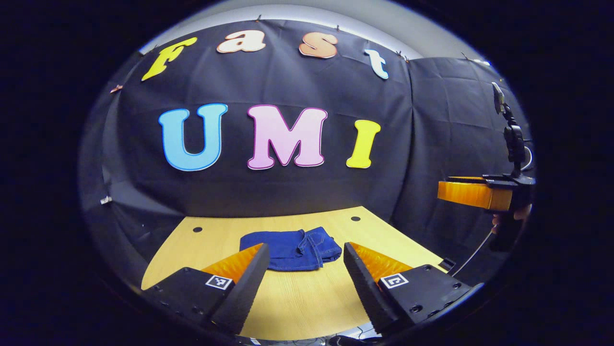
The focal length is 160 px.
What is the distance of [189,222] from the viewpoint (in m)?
0.607

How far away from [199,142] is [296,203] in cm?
57.6

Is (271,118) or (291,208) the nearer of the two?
(271,118)

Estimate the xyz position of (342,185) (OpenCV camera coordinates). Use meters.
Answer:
(0.193, 0.057, 0.818)

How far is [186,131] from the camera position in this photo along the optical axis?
18.48 inches

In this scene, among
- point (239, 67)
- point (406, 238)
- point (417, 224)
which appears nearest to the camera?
point (239, 67)

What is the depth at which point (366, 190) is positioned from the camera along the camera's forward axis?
876 millimetres

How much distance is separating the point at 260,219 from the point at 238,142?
1.494 feet

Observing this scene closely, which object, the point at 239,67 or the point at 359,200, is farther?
the point at 359,200

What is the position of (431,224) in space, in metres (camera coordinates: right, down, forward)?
(0.739, 0.322, 0.638)

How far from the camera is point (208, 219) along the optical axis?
26.74 inches

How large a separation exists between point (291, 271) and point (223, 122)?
0.675 m

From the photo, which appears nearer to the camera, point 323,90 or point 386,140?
point 323,90

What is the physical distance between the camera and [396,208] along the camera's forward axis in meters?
0.901

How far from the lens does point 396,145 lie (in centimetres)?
79.5

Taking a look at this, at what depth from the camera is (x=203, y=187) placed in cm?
60.5

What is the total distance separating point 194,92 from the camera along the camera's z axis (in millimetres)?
417

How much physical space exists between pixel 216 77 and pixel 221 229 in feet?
2.564

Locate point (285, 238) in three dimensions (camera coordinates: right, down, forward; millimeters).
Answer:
(-91, 298, 597)

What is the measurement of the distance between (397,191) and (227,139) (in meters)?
1.027

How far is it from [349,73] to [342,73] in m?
0.040

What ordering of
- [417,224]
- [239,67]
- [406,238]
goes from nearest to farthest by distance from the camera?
[239,67] < [406,238] < [417,224]

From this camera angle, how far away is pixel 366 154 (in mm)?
769
